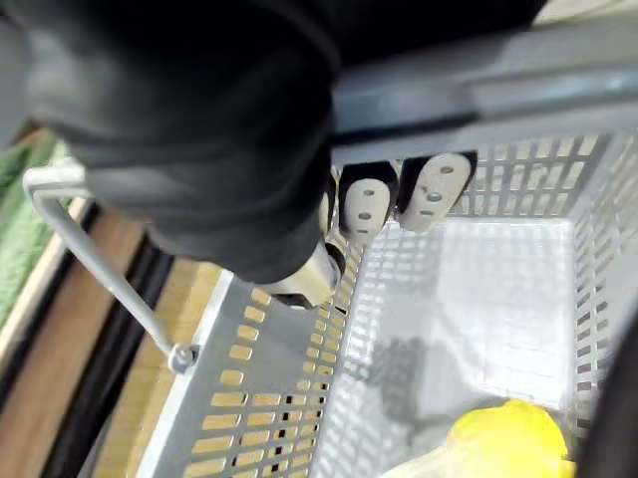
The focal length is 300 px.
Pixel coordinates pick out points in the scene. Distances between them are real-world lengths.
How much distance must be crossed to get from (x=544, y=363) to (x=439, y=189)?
25.3 centimetres

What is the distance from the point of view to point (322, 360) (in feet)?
1.009

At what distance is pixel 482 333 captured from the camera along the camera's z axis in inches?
11.13

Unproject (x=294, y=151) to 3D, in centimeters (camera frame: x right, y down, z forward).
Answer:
(-0.3, -1.8, 5.6)

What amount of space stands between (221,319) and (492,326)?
246 mm

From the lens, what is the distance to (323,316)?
304mm

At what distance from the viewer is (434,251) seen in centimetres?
33.3

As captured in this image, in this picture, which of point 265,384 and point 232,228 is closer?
point 232,228

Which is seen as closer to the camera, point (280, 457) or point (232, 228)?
point (232, 228)

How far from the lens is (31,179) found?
101 millimetres

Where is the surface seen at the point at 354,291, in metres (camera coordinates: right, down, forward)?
(0.051, 0.047, 0.353)

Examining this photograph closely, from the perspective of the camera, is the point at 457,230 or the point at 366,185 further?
the point at 457,230

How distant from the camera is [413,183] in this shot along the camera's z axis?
0.302ft

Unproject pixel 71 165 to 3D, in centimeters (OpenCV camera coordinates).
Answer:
(-7.4, -2.6, 9.3)

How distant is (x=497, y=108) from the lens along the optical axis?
2.27 inches

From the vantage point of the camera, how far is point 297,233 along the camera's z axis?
0.229 ft

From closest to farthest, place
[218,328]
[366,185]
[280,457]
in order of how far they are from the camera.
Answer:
[366,185], [218,328], [280,457]

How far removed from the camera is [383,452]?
0.908 ft

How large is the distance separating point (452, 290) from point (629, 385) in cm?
15.6

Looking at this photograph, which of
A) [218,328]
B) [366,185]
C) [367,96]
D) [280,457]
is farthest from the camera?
[280,457]

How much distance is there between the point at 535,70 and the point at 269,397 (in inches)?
9.51

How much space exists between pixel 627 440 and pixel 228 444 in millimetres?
221

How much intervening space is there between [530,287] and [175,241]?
316 mm
